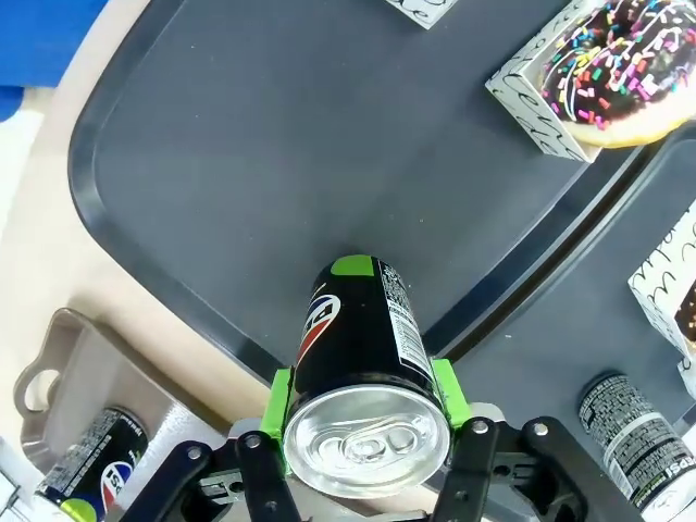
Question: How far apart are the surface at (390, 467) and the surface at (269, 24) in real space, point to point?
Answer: Roughly 0.207 m

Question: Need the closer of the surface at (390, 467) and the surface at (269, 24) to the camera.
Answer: The surface at (390, 467)

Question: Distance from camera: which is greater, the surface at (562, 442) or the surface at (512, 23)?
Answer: The surface at (512, 23)

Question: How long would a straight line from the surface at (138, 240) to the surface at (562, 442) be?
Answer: Roughly 0.241 m

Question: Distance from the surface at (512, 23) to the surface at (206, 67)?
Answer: Roughly 0.167 m

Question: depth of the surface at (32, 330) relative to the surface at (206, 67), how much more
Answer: Roughly 0.075 m

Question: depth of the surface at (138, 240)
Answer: Roughly 0.224 m

